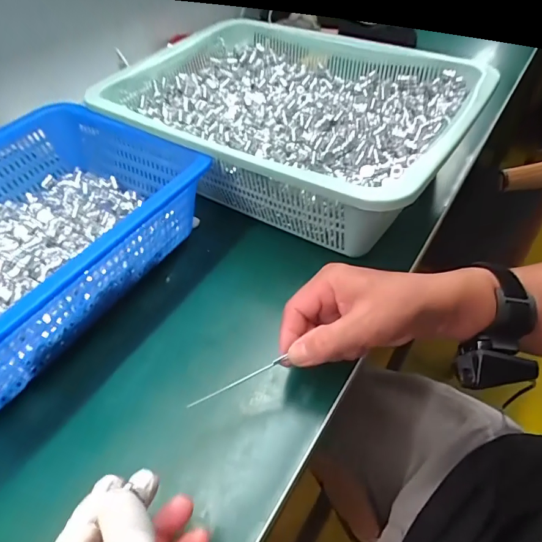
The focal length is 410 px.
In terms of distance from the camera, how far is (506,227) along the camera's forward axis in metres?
1.143

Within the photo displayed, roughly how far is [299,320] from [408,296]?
0.087 meters

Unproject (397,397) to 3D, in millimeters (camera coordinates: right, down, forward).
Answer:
(166, 166, 539)

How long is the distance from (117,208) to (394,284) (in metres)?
0.329

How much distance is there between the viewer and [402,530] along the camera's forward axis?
16.32 inches

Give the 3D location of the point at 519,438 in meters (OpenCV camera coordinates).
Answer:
(0.295, 0.199, 0.490)

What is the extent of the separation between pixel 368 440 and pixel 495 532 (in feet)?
0.552

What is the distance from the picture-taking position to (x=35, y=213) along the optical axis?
18.87 inches

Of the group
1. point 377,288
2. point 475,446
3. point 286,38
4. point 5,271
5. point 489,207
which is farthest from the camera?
point 489,207

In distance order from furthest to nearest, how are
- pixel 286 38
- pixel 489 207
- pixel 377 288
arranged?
pixel 489 207
pixel 286 38
pixel 377 288

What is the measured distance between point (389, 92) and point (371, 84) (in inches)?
2.14

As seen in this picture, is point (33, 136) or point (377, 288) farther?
point (33, 136)

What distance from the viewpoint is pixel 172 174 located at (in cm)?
47.5

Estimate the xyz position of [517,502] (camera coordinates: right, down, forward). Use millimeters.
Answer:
(244, 230, 408)

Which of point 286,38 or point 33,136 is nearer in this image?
point 33,136

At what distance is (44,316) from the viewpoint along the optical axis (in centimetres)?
34.2

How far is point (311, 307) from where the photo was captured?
33.4 centimetres

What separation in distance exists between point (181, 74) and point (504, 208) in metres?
0.886

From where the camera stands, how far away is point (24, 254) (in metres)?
0.391

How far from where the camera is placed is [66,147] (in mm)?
548

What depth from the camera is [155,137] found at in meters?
0.455

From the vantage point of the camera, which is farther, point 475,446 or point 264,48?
point 264,48

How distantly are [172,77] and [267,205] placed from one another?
0.940 ft
